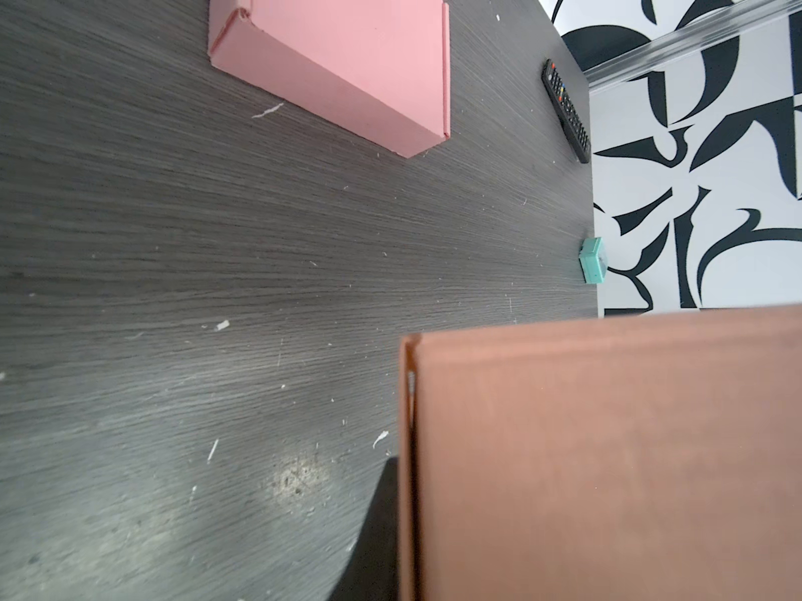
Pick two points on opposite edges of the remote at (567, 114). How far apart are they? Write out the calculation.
Actual span ~ 17.6 cm
Endpoints: (544, 65), (589, 161)
Span in pixels = sqrt((589 - 544)**2 + (161 - 65)**2) = 106 px
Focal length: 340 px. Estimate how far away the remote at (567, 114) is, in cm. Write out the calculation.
Depth = focal length * actual span / span in pixels = 340 * 17.6 / 106 = 56.5 cm
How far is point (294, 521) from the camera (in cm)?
19.5
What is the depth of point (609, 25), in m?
0.621
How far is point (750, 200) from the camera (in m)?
0.588
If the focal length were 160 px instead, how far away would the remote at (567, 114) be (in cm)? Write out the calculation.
Depth = focal length * actual span / span in pixels = 160 * 17.6 / 106 = 26.6 cm
